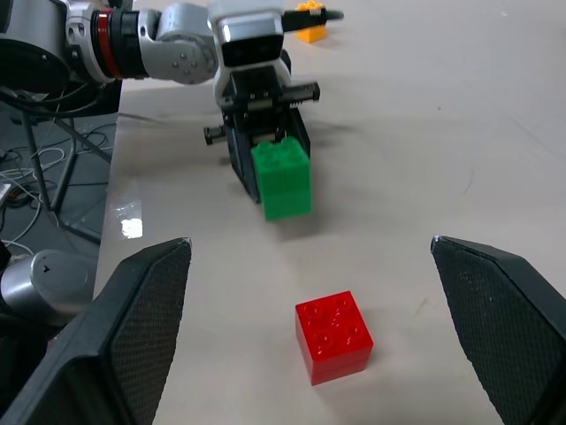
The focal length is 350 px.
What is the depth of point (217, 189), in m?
0.290
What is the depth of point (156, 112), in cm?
37.8
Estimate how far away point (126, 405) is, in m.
0.061
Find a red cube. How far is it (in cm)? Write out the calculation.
Pixel: (335, 335)
Endpoints: (322, 297), (346, 375)
Span in pixels = sqrt((346 - 322)**2 + (375 - 297)**2) = 82 px
Physical span ~ 4.2 cm
Depth = focal length * physical span / span in pixels = 350 * 4.2 / 82 = 17.9 cm
